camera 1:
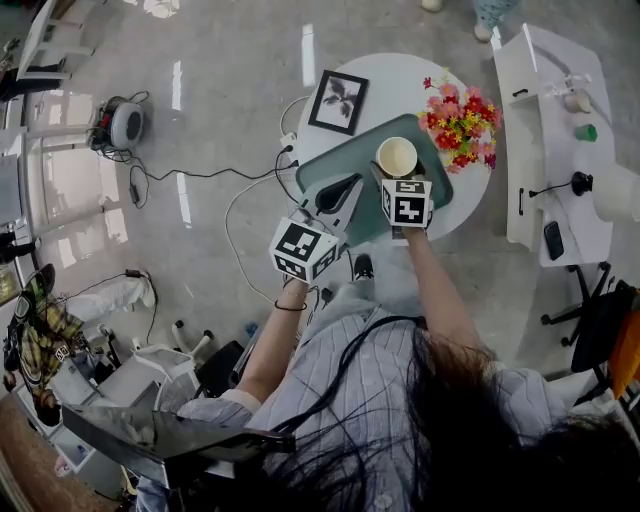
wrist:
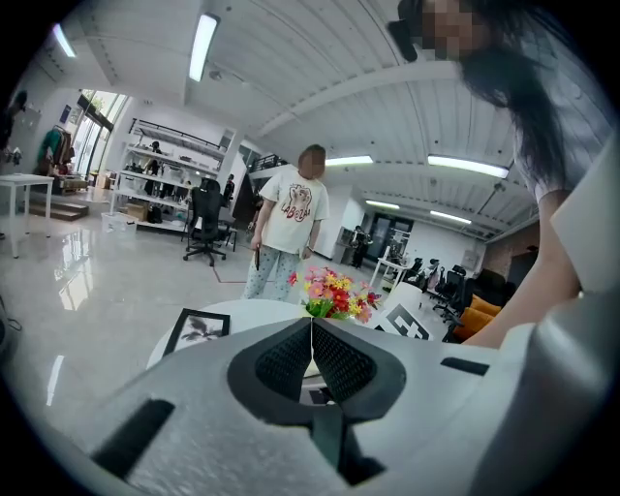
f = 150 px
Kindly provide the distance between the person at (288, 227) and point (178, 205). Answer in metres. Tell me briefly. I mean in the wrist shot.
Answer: Close to 2.70 m.
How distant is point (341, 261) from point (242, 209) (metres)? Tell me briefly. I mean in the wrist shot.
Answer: approx 3.98 m
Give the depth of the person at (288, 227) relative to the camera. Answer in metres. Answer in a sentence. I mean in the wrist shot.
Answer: I'd say 1.02 m.
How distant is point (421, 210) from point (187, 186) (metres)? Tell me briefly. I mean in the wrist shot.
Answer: Close to 6.23 m.
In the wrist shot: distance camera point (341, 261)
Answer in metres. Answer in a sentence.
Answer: The camera is 5.01 m from point (341, 261).
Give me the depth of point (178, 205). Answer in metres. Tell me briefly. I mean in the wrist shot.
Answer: Somewhere near 2.18 m.
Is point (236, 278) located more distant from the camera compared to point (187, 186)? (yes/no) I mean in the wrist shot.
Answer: No.
